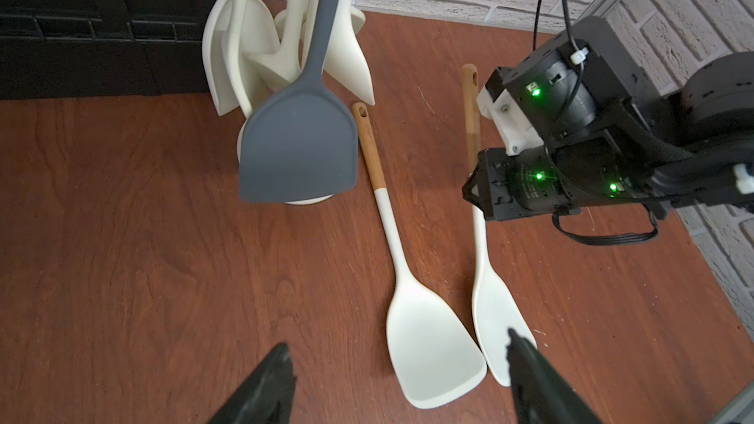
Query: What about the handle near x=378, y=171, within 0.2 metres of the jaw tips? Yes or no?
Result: No
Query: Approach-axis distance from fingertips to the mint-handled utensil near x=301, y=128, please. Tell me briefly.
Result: 0.167 metres or so.
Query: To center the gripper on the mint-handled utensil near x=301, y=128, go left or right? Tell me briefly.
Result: Going by the photo, left.
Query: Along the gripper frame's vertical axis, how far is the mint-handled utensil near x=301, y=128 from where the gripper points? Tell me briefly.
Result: Offset is 0.002 metres up.
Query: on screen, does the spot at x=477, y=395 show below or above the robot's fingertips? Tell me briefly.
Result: In the photo, the spot at x=477, y=395 is below the robot's fingertips.
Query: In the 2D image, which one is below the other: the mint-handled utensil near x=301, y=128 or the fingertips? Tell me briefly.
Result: The fingertips appear below the mint-handled utensil near x=301, y=128 in the 2D image.
